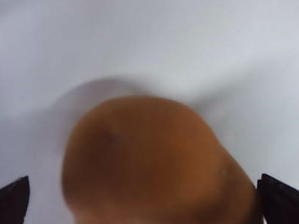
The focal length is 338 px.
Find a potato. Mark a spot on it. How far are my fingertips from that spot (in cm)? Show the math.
Where the fingertips would meet: pixel (144, 187), depth ≈ 13.3 cm
Potato: pixel (158, 196), depth ≈ 10.1 cm
Forward = object depth − fingertip depth = 10.1 − 13.3 = -3.2 cm
Right of the fingertips ≈ 0.4 cm
Down from the fingertips ≈ -0.4 cm
Distance = √(forward² + right² + down²) = √((-3.2)² + 0.4² + (-0.4)²) = 3.2 cm
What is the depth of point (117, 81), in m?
0.158
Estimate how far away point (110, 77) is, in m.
0.158
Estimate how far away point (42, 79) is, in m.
0.153
